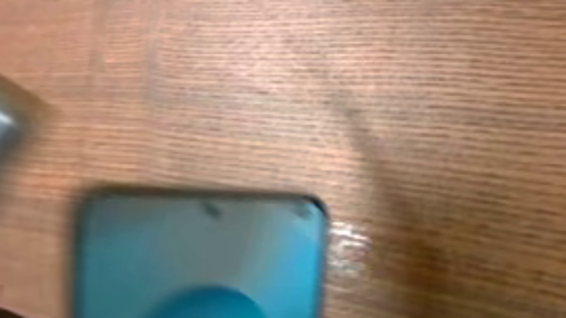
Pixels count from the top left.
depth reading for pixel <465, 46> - 23 centimetres
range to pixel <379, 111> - 24 centimetres
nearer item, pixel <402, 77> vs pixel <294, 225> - pixel <294, 225>
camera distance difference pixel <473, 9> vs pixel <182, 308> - 5 centimetres
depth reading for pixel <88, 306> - 17 centimetres
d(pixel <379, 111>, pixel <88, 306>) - 12 centimetres
